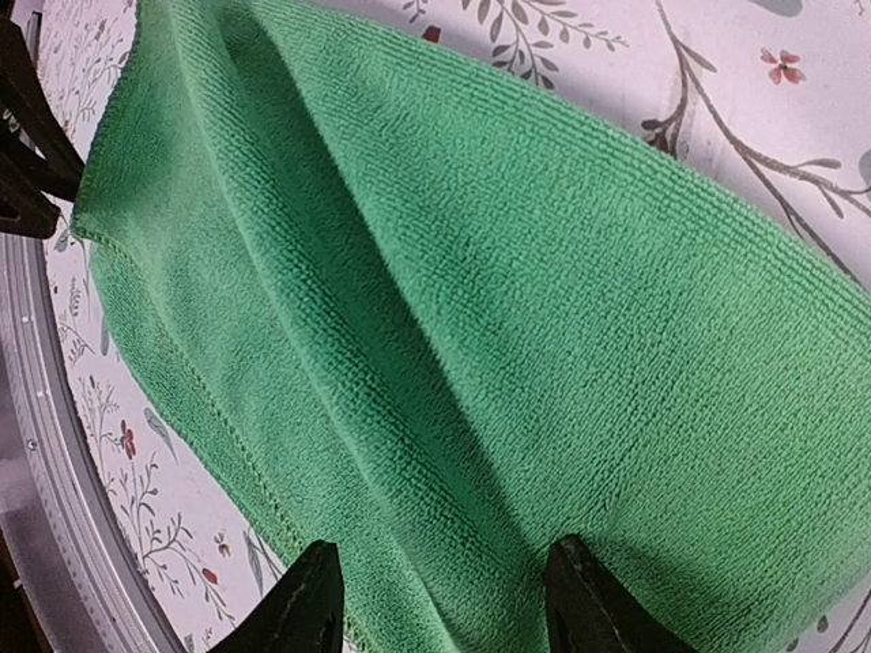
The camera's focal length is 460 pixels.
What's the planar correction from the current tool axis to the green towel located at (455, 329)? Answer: Right: 2 millimeters; up: 45 millimeters.
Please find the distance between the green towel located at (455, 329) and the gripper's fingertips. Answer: 51 millimeters.
